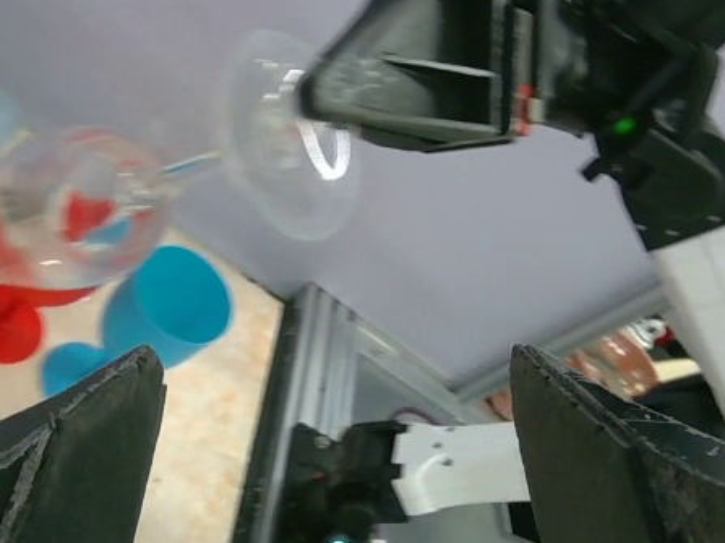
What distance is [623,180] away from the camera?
329 mm

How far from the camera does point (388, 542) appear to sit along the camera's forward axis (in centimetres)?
70.2

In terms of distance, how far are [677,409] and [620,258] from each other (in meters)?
0.351

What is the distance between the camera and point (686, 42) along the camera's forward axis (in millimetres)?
299

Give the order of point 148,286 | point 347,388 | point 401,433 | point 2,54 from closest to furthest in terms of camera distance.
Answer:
point 148,286, point 401,433, point 2,54, point 347,388

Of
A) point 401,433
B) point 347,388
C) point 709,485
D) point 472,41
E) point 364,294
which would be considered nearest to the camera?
point 709,485

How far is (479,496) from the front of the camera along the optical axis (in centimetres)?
51.8

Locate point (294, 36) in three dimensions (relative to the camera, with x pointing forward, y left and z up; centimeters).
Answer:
(62.9, 6.8, 23.4)

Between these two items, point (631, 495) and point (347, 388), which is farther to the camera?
point (347, 388)

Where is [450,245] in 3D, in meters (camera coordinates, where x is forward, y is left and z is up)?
(0.797, -0.108, 0.032)

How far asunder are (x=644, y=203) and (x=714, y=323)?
101 mm

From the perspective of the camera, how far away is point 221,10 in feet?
2.020

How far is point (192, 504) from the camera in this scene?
55.9 cm

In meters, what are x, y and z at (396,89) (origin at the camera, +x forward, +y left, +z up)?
(0.230, -0.012, 0.065)

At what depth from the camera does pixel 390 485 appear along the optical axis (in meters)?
0.528

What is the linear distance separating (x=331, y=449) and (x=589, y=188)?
0.413 meters

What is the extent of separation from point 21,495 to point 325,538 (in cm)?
56.5

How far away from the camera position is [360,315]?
0.890m

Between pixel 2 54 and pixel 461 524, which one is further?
pixel 461 524

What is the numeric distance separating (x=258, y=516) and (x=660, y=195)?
46.3cm

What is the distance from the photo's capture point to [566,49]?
284 millimetres

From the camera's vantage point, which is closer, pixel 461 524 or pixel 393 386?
pixel 461 524

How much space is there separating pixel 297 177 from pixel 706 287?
27.3 cm
